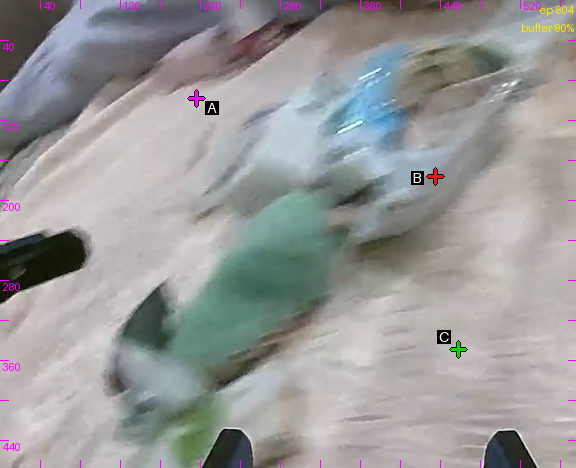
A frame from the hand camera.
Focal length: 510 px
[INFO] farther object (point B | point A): point A
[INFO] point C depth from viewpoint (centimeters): 19.2
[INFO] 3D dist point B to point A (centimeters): 44.6
